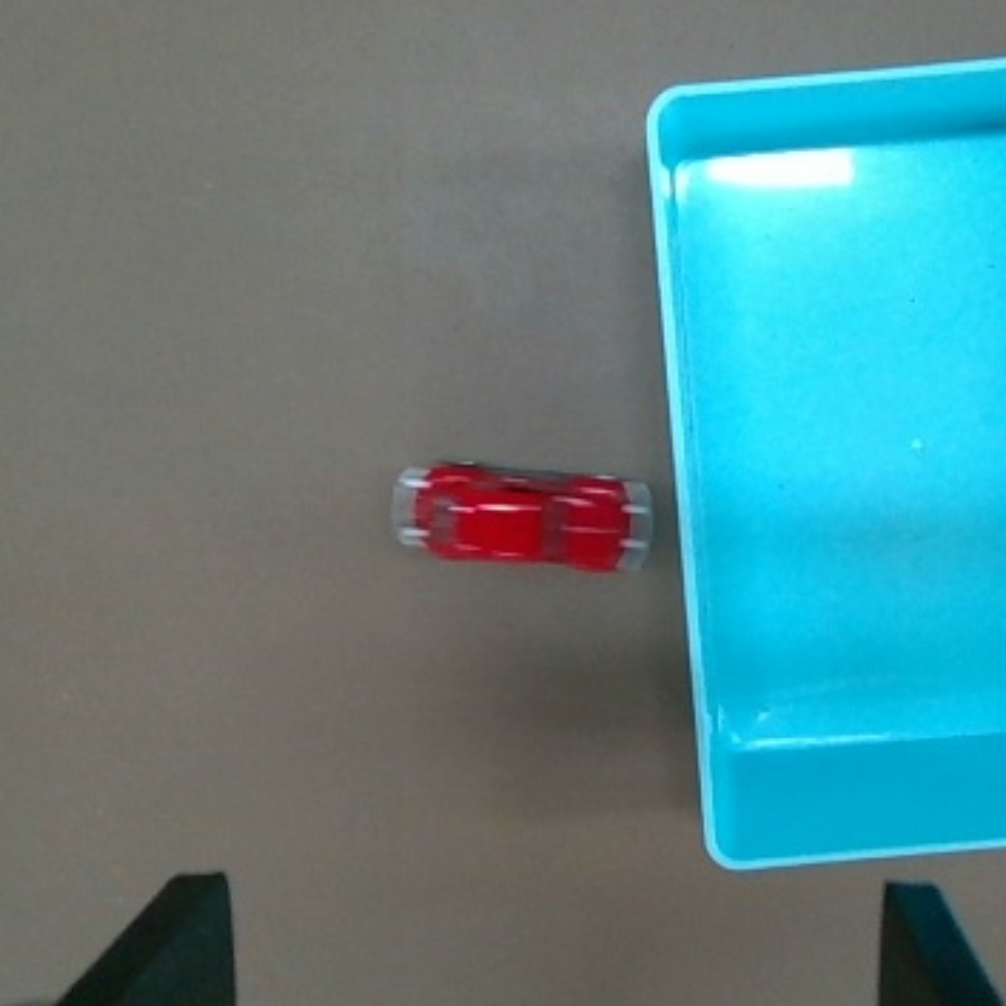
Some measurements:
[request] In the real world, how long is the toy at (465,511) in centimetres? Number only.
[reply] 12.1
